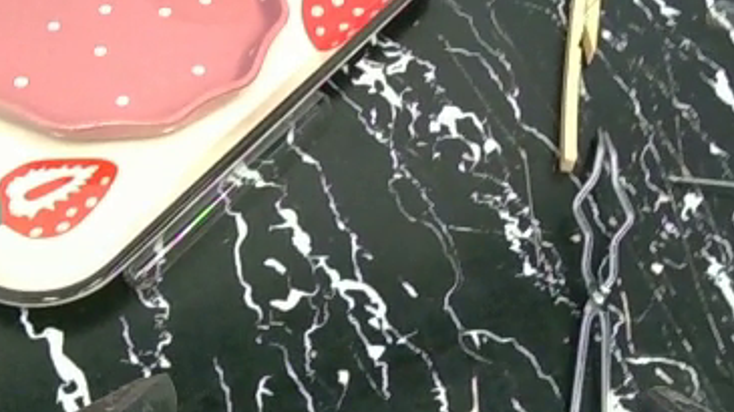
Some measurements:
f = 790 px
> Which direction, right or left, would the tong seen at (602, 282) travel in this view if relocated to the gripper's other side?
Left.
> Camera's-eye view: which sideways move, left or right, would risk hitting the tong?
Right.
> To tow the strawberry tray seen at (29, 216) toward the nearer side edge of the picture, do you pull it left?
Yes.
